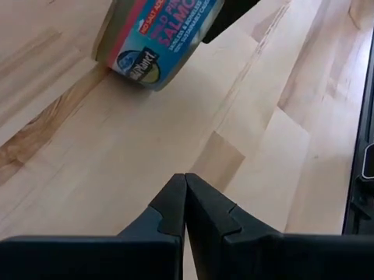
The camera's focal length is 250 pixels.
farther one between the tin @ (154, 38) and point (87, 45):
point (87, 45)
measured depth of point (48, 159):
13.2 centimeters
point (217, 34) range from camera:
15.4 centimeters
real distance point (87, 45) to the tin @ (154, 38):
7.0 centimeters
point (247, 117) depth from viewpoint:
21.4 centimeters
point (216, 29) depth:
15.3 centimeters
